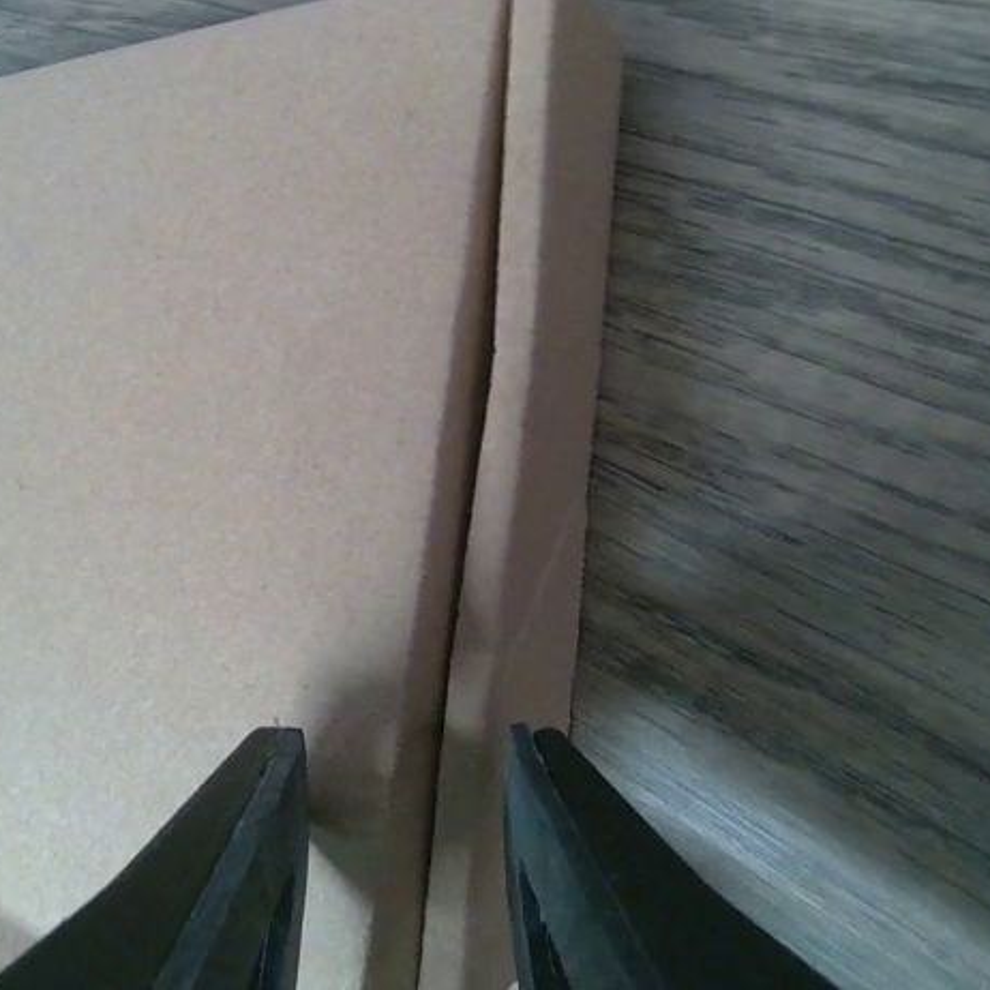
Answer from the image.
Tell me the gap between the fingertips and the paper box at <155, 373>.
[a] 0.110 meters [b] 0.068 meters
[b] 0.068 meters
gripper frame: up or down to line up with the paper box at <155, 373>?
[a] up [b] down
[a] up
